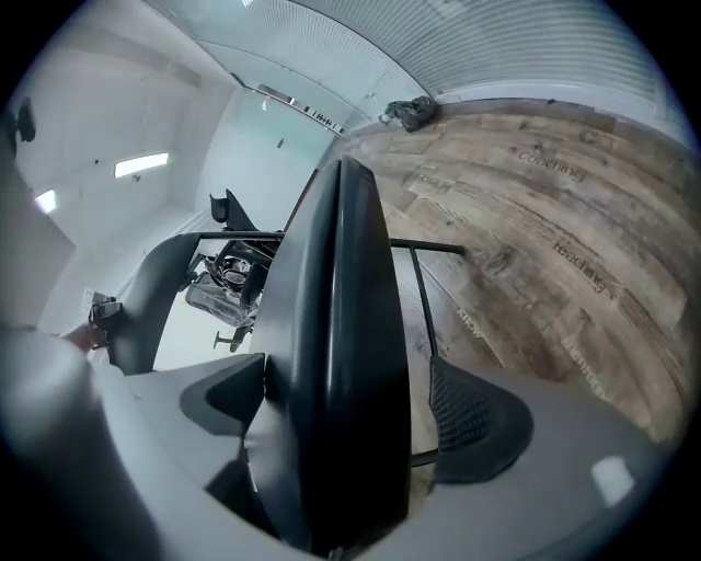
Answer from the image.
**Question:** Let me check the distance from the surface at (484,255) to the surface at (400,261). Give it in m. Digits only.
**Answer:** 0.29

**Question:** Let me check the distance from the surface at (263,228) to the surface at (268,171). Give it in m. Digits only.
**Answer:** 1.37

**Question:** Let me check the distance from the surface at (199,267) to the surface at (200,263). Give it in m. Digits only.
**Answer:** 0.14

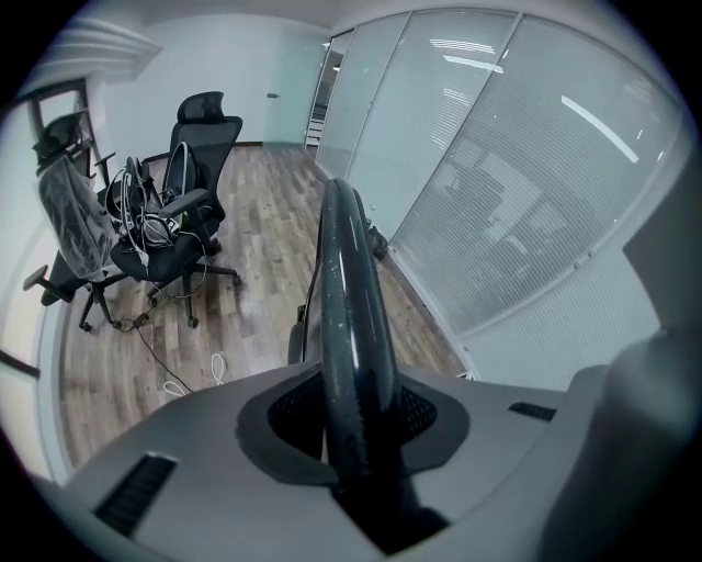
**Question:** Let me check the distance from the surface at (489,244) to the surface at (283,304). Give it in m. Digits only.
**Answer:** 1.43

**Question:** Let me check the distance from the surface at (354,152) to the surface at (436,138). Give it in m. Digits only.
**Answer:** 1.09

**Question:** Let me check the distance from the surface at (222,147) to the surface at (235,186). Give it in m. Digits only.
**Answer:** 1.30

